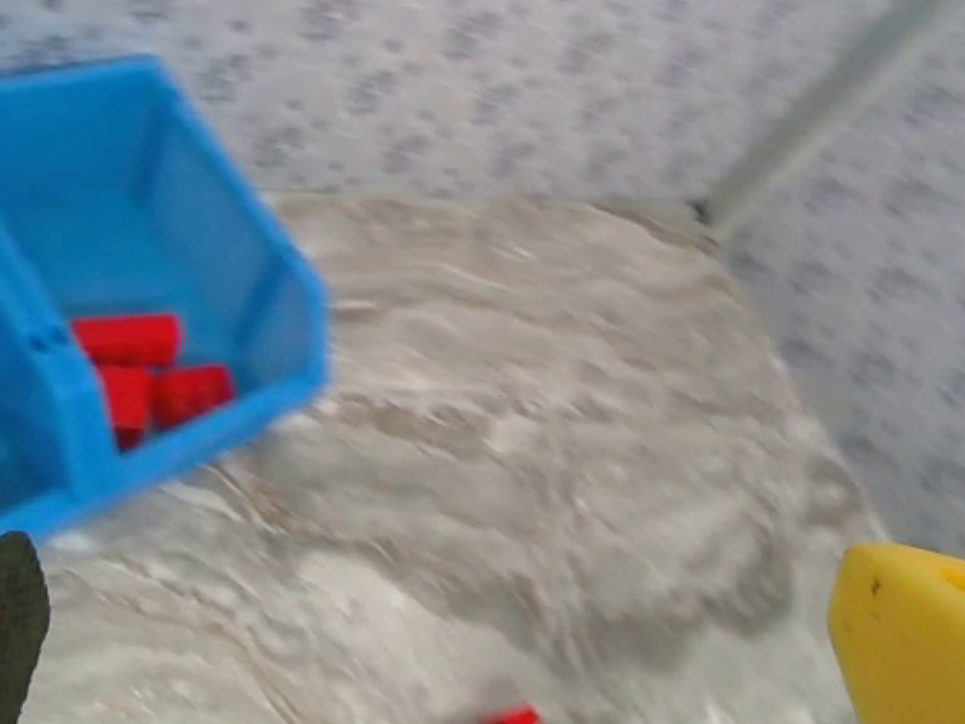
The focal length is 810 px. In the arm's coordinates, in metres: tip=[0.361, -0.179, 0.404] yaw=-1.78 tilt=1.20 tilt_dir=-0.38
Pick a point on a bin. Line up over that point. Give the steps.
Bin: at (254, 315)
Where the gripper would land: below the image
Offset right in the image ≈ 0.024 m
Offset up in the image ≈ 0.293 m
Image right, in the arm's axes = (cos(yaw), sin(yaw)) = (cos(-1.78), sin(-1.78)) = (-0.208, -0.978)
Image up, in the arm's axes = (-sin(yaw), cos(yaw)) = (0.978, -0.208)
Move = offset right × image right + offset up × image up = 0.024 × (-0.208, -0.978) + 0.293 × (0.978, -0.208) = (0.282, -0.084) m
New position = tip + move = (0.361, -0.179) + (0.282, -0.084) = (0.643, -0.263) m
Length of the move = √(0.282² + (-0.084)²) = 0.294 m
Lined up already (within 0.02 m)? 0.294 ≥ 0.02, so no
